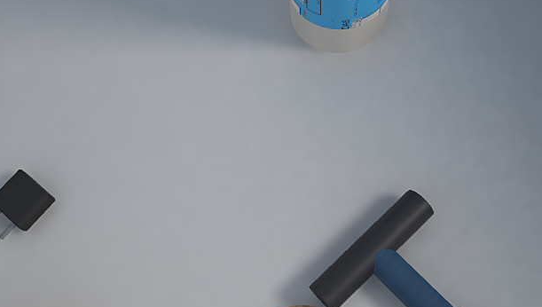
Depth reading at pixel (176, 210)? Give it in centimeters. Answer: About 51.9 cm.
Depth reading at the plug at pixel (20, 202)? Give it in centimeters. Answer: About 51.3 cm.
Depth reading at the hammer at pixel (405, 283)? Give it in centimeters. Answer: About 46.0 cm.
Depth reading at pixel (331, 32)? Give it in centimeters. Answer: About 52.6 cm.
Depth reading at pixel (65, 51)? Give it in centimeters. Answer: About 58.0 cm.
